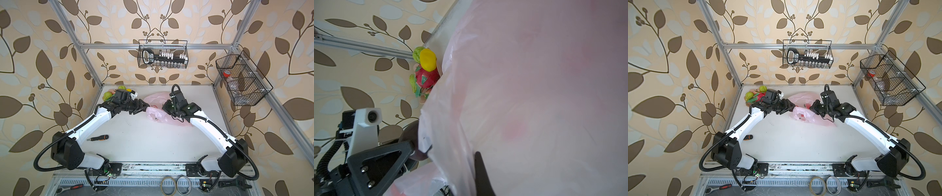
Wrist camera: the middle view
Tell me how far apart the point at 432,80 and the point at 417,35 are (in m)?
0.30

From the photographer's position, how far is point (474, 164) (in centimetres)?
7.6

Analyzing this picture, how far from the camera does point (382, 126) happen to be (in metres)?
0.57

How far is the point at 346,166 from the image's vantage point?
14.9 cm

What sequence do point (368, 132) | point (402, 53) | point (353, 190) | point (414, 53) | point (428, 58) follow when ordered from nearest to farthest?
point (353, 190) → point (368, 132) → point (428, 58) → point (414, 53) → point (402, 53)

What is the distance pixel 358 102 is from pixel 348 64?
17.5cm

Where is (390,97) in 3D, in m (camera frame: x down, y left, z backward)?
(0.007, 0.474, -0.620)

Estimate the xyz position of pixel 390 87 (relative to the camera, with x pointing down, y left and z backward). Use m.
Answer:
(-0.044, 0.481, -0.629)

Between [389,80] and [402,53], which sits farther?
[402,53]

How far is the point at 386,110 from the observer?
593mm

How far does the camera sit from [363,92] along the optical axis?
542mm

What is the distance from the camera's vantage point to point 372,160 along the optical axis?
158mm

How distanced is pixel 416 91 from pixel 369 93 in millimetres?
268

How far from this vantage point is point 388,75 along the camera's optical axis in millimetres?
631

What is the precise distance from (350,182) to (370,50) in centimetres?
66.8

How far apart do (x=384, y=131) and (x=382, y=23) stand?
1.582 ft

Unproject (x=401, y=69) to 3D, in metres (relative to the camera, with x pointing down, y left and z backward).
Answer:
(-0.156, 0.459, -0.690)

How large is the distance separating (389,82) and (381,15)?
31.8 cm

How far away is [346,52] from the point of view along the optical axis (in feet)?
1.74

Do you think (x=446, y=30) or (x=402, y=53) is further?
(x=402, y=53)

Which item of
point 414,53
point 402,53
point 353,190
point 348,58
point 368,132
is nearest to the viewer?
point 353,190

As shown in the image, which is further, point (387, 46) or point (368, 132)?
point (387, 46)

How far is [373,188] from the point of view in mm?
142
